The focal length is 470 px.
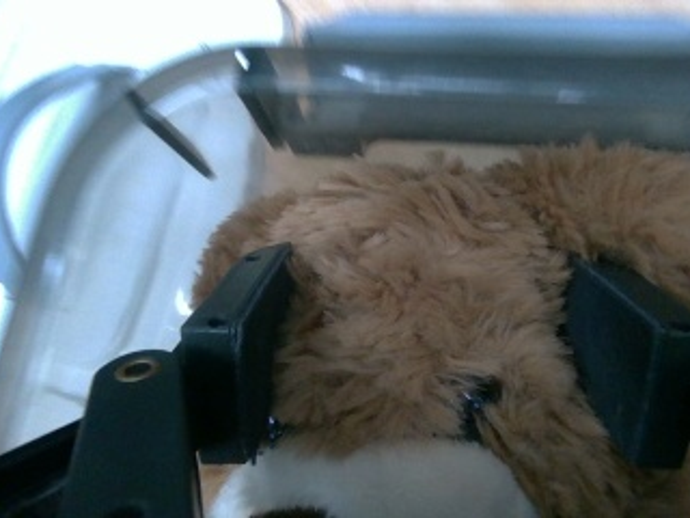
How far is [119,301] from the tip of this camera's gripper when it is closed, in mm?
165

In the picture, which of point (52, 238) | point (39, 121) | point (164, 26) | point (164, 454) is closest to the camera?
point (164, 454)

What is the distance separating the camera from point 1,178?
0.640 feet

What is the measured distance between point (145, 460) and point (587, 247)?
0.269 ft

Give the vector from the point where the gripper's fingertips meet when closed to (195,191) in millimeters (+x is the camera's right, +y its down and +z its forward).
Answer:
(-87, -39, 116)

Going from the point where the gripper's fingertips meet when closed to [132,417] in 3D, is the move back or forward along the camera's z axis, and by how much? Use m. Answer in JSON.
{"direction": "back", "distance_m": 0.052}

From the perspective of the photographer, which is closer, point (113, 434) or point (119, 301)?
point (113, 434)

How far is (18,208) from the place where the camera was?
20.0 centimetres

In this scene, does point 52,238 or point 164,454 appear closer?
point 164,454

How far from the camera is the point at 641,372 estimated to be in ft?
0.219

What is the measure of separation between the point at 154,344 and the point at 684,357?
0.203m

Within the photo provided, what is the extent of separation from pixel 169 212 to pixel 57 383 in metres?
0.091

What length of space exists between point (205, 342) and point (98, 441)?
0.064 ft

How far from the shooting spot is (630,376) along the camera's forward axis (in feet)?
0.228

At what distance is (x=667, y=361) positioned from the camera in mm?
64

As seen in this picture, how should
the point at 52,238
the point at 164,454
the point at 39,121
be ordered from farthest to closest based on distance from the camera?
the point at 52,238 > the point at 39,121 > the point at 164,454

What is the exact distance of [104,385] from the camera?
6.6 cm

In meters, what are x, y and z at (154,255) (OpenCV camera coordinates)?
(-0.089, -0.002, 0.226)

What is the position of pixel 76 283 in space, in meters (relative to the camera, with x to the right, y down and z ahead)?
(-0.126, 0.012, 0.230)

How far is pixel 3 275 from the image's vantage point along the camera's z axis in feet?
0.684

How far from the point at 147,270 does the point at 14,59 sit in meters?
0.156

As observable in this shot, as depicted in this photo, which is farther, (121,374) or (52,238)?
(52,238)

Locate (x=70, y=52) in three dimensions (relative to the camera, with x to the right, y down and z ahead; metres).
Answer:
(-0.149, -0.112, 0.265)

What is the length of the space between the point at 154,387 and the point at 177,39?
23.7 centimetres

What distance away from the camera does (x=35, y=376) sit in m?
0.221

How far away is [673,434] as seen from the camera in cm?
6.6
